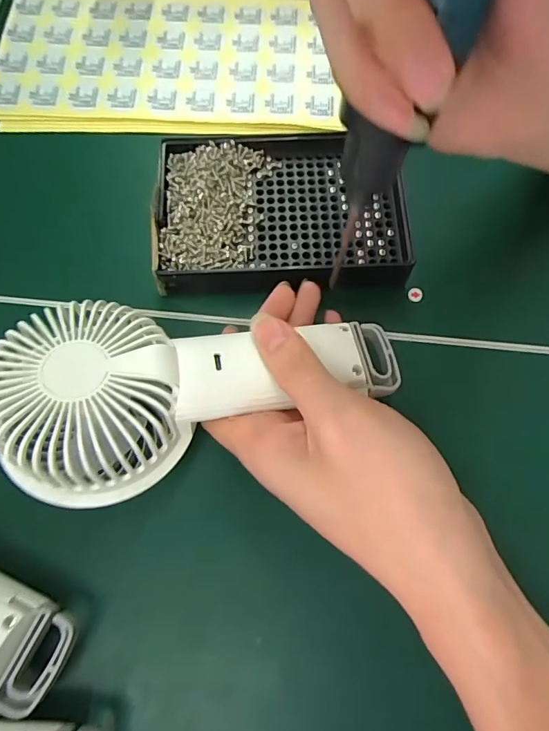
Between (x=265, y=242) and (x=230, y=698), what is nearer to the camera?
(x=230, y=698)

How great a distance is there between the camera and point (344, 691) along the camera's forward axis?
8.38 inches

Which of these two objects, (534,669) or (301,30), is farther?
(301,30)

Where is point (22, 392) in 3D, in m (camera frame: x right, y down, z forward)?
(-0.098, 0.011, 0.172)

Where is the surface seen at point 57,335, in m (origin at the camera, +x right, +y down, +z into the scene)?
(-0.091, -0.012, 0.186)

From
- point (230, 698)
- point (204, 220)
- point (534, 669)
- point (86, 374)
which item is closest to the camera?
point (534, 669)

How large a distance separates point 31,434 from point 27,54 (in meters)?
0.28

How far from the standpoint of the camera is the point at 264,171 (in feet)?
0.87

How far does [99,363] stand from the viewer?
0.596 ft

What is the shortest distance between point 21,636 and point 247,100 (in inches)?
12.57

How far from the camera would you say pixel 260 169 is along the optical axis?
0.870 feet

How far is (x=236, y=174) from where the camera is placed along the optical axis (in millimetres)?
261

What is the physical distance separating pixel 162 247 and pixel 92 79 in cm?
14.8

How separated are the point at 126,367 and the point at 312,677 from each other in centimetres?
17.9

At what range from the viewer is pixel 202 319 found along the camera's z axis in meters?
0.25

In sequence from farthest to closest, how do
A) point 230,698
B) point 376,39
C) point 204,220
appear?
1. point 204,220
2. point 230,698
3. point 376,39

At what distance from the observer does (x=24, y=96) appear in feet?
0.97

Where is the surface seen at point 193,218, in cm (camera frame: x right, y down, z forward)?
(-4.5, -8.1, 24.8)

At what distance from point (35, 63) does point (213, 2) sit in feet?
0.43

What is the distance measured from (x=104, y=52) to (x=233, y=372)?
0.859 feet

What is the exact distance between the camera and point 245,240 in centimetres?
25.0

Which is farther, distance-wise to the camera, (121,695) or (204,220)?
(204,220)

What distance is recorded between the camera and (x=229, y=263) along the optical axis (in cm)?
24.3
